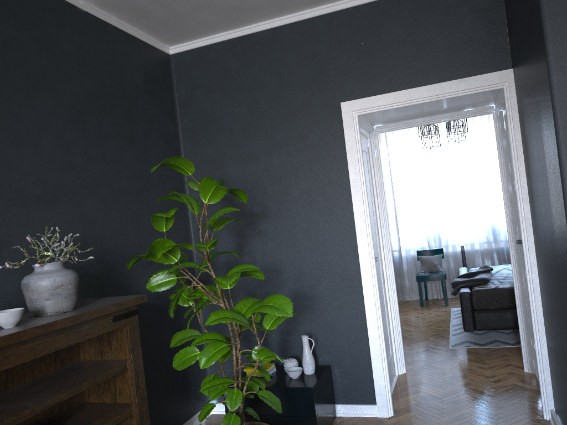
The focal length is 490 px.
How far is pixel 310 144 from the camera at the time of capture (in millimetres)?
3658

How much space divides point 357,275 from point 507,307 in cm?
225

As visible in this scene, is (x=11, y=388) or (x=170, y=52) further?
(x=170, y=52)

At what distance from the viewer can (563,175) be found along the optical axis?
2.11 m

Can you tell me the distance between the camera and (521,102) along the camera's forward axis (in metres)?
2.98

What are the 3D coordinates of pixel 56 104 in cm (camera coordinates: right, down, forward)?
(-129, -66, 279)

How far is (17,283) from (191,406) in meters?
1.82

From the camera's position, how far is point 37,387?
2.25m

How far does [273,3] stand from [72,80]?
4.78ft

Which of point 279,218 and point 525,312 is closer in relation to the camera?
point 279,218

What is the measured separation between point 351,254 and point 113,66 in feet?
6.92

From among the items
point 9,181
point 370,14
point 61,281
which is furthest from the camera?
point 370,14

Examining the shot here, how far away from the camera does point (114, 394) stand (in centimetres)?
261

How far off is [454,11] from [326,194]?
1504 mm

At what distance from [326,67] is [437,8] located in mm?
839

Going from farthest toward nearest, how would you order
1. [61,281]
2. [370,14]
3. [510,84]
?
[370,14] > [510,84] > [61,281]

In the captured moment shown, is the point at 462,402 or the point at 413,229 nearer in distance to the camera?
the point at 462,402

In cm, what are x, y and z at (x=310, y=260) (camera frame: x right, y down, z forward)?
(20, 30, 369)

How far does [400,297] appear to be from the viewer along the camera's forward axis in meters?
8.00

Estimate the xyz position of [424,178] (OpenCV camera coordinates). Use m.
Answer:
(2.24, -0.66, 7.77)

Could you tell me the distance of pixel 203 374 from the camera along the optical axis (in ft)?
13.0

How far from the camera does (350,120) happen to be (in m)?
3.52

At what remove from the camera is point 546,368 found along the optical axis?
3145 mm
